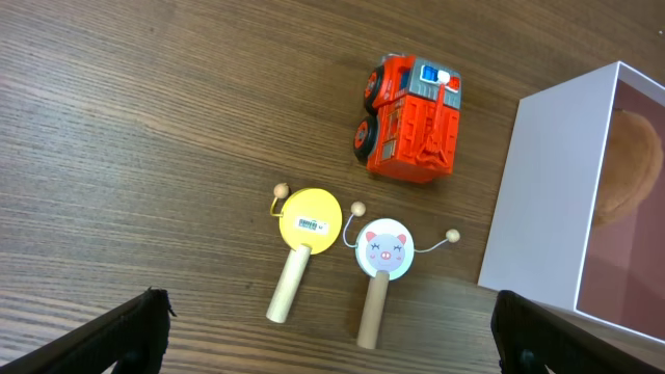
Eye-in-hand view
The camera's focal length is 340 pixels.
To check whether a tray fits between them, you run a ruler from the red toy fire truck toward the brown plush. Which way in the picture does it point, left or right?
Right.

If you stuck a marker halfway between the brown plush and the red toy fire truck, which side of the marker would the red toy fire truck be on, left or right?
Left.

